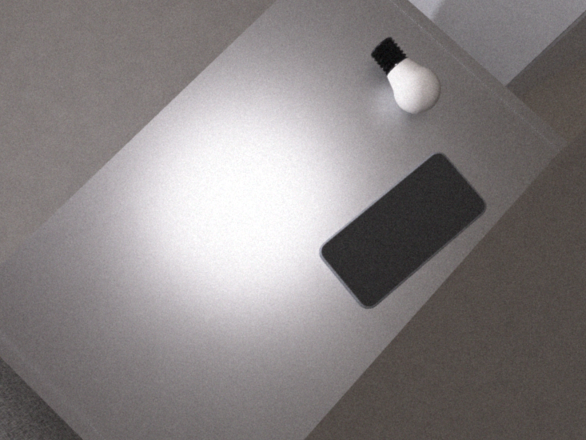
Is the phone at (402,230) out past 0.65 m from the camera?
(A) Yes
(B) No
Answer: B
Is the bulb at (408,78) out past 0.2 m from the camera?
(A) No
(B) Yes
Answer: B
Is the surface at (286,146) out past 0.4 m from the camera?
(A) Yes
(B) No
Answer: A
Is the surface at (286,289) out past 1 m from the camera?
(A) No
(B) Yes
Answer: A
